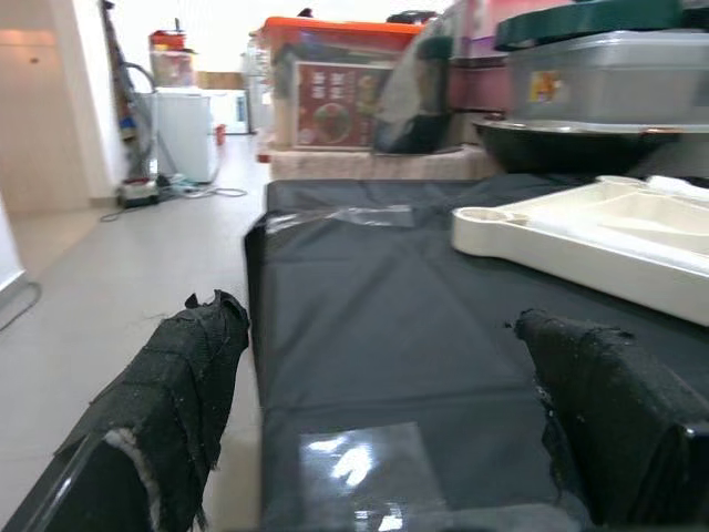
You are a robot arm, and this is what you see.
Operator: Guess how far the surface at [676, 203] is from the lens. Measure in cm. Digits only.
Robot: 48.5
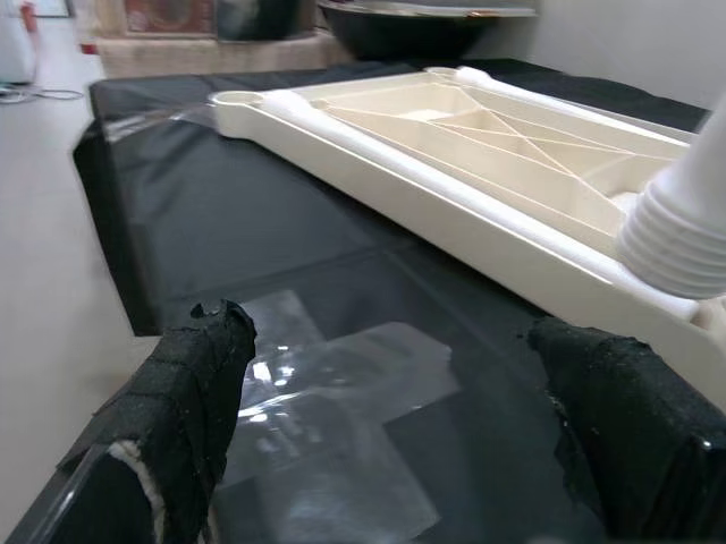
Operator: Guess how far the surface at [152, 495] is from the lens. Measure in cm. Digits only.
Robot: 6.1
